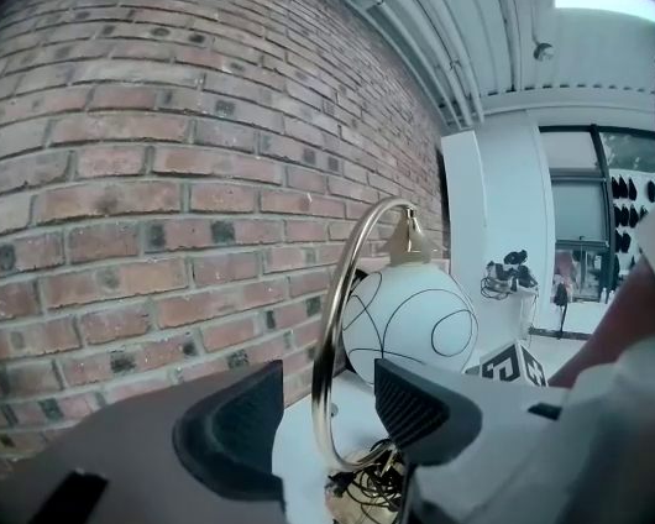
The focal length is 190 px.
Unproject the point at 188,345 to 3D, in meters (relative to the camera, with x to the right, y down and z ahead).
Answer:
(-0.222, 0.131, 0.239)

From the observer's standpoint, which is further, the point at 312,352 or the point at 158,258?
the point at 312,352

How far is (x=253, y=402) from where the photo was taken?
6.2 centimetres

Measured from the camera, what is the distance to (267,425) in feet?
0.223

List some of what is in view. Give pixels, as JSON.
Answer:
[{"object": "gilt hoop", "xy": [325, 316]}]

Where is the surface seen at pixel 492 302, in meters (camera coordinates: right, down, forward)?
(1.121, 0.258, 1.008)

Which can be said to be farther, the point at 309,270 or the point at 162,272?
the point at 309,270

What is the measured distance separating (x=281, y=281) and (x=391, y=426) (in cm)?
32.1

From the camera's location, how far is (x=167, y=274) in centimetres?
22.3

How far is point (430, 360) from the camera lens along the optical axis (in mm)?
113

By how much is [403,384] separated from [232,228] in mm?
317

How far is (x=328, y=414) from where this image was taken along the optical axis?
0.091m

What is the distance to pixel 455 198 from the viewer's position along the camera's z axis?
1157 mm

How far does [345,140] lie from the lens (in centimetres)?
48.7

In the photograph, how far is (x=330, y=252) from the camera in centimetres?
45.9

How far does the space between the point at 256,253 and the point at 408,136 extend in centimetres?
98.0

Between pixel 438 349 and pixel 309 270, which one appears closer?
pixel 438 349

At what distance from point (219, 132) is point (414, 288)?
0.375 metres
